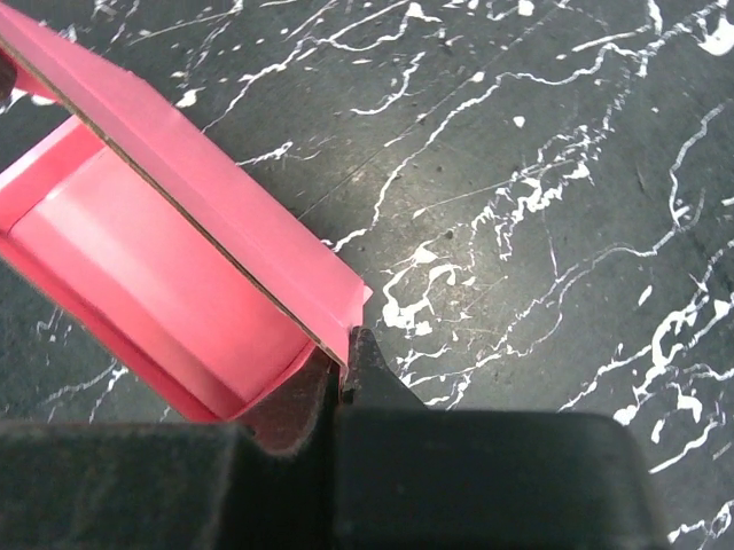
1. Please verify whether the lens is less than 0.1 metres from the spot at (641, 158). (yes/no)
no
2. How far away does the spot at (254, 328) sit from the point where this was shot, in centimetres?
around 22.2 centimetres
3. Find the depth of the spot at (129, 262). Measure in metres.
around 0.213 metres
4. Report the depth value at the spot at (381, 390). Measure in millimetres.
around 94 millimetres
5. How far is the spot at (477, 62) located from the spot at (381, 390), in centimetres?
around 17.7 centimetres
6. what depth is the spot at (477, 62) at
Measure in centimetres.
around 21.9 centimetres
